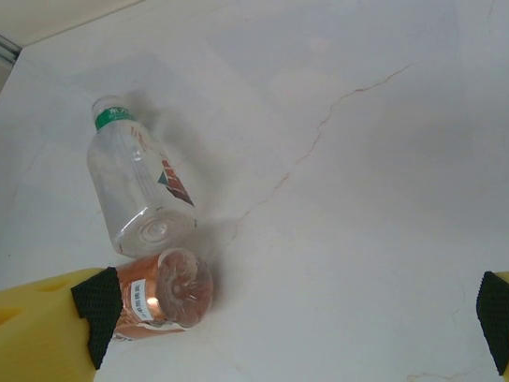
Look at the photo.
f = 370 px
Does the bottle at column 166, row 286 lie left or right of the jaws?
=> Left!
How far to go forward till I'm level with the bottle at column 166, row 286?
=> Approx. 4.4 in.
